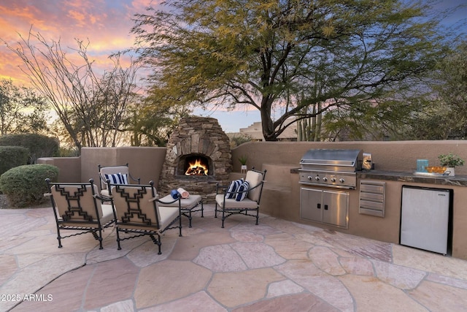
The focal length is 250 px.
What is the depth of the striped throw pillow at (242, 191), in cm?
493.0
